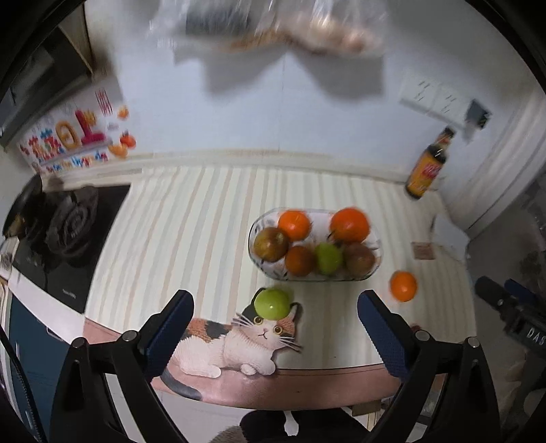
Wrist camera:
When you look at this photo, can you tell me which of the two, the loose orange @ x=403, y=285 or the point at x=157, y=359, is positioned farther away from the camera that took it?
Comparing the point at x=157, y=359 and the loose orange @ x=403, y=285, the more distant object is the loose orange @ x=403, y=285.

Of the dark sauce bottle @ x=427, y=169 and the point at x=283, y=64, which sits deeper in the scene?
Given the dark sauce bottle @ x=427, y=169 and the point at x=283, y=64, the farther one from the lens is the dark sauce bottle @ x=427, y=169.

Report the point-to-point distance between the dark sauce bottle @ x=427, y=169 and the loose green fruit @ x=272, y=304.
The actual distance between the dark sauce bottle @ x=427, y=169 and the loose green fruit @ x=272, y=304 is close to 502 millimetres.

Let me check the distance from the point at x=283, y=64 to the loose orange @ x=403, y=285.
The real-world distance between the point at x=283, y=64 and the loose orange @ x=403, y=285 is approximately 494 millimetres.

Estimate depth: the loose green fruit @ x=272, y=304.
As far as I can tell, the loose green fruit @ x=272, y=304 is 320 millimetres from the camera.

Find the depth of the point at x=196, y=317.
The camera is separated from the point at x=196, y=317 by 347 millimetres.

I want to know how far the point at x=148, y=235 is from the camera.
From the viewpoint of this photo, the point at x=148, y=235 is 430 millimetres away.

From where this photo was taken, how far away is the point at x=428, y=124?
The point at x=428, y=124 has a depth from the camera of 370 millimetres.

